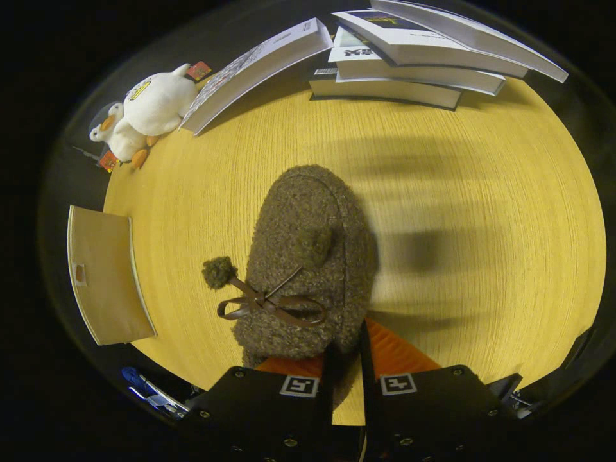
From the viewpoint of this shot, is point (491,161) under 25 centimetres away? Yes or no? yes
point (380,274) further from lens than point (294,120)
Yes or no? no
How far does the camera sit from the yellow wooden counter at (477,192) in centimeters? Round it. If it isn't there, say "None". That's 14 centimetres.
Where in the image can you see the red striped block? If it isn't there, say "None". None
